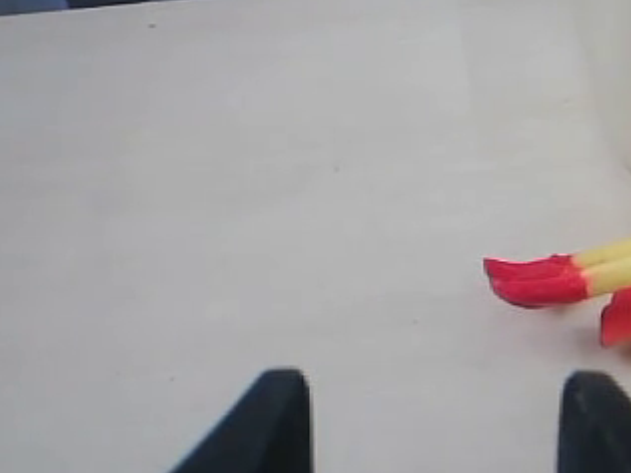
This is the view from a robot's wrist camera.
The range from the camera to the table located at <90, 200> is 58.3 cm.
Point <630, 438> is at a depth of 9.7 cm.
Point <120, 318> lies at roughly 51.2 cm from the camera.
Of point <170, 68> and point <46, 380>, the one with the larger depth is point <170, 68>.
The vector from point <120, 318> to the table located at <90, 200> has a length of 9.9 cm.
